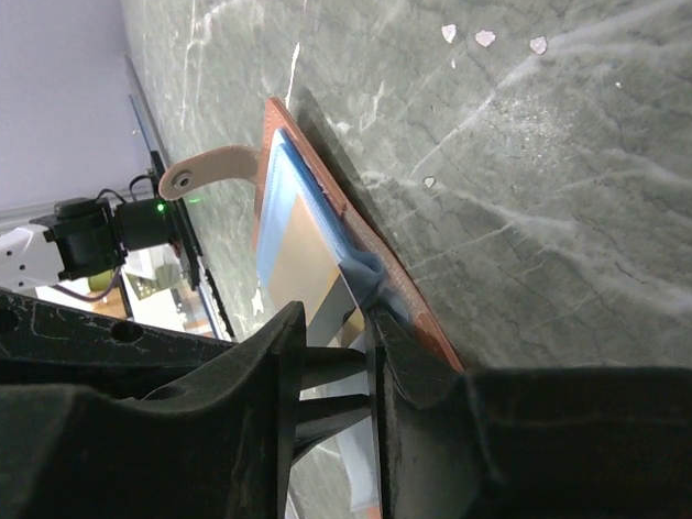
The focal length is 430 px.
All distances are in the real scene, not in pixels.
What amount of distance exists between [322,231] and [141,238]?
1.496 feet

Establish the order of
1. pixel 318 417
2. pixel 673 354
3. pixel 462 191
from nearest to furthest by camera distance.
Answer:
1. pixel 673 354
2. pixel 462 191
3. pixel 318 417

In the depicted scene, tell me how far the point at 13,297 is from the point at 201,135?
23.2 cm

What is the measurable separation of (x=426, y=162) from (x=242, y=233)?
0.680 ft

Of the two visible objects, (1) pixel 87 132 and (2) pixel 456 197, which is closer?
(2) pixel 456 197

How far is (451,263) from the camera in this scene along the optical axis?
114mm

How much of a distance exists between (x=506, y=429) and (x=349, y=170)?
12.5cm

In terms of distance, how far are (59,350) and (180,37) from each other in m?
0.27

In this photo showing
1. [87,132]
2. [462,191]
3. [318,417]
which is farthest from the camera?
[87,132]

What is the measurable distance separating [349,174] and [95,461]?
4.93 inches

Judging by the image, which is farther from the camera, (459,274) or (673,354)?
(459,274)

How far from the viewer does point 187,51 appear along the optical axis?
0.31 meters

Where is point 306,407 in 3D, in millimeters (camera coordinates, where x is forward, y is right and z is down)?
(140, -13, 48)

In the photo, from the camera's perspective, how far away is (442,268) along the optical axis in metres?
0.12

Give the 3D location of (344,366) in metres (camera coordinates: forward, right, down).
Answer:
(0.157, 0.000, 0.039)

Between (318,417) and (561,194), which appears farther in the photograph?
(318,417)

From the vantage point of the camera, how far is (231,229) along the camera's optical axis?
0.33m

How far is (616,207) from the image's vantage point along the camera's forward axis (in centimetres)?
7.3

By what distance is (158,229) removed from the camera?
543mm

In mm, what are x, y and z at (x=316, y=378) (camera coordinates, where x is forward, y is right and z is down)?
(158, -11, 43)

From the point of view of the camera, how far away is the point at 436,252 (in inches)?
4.66

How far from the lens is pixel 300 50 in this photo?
15.9 cm

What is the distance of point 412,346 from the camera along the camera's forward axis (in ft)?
0.34
